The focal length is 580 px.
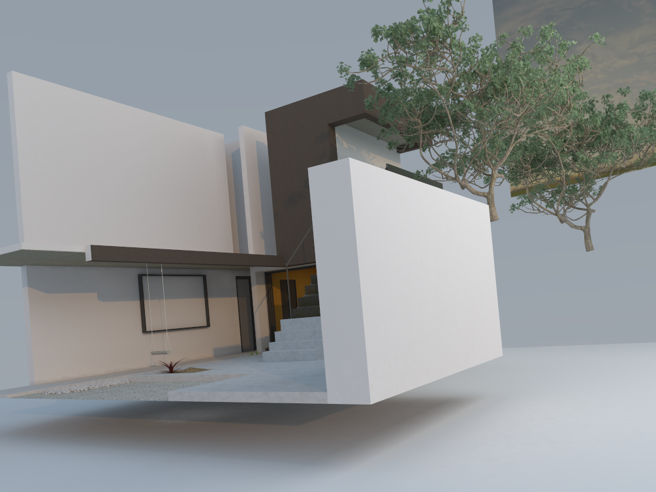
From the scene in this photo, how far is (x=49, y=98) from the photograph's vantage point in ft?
37.8

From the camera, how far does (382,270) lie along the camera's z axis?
587 centimetres

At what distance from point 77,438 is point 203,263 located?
4261 mm

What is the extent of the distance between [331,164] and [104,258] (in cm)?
560

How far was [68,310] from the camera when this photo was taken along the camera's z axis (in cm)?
1110

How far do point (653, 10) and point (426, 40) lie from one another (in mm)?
14782

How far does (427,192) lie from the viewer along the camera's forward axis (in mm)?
7113

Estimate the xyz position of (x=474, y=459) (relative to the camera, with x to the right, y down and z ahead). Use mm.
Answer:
(1427, 2064, 5428)

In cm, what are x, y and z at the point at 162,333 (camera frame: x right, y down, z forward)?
(-374, 197, 1290)

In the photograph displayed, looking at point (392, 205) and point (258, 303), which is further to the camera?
point (258, 303)

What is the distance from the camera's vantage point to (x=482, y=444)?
595 cm

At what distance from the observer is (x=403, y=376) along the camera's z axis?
19.6 ft

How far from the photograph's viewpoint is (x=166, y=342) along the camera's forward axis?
12962 mm

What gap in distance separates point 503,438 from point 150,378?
5.89 metres

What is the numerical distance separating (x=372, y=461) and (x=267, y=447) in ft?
5.13

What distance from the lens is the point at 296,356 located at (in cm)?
986

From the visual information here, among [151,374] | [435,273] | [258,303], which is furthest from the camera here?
[258,303]

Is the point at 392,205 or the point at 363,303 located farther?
the point at 392,205

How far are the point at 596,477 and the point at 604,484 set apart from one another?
0.17 m

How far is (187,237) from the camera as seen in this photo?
1397 cm

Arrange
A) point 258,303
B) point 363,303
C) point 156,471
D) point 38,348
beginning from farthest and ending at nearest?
point 258,303, point 38,348, point 156,471, point 363,303

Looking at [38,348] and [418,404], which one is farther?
[38,348]

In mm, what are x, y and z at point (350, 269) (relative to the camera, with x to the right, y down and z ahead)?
(213, 223, 5526)
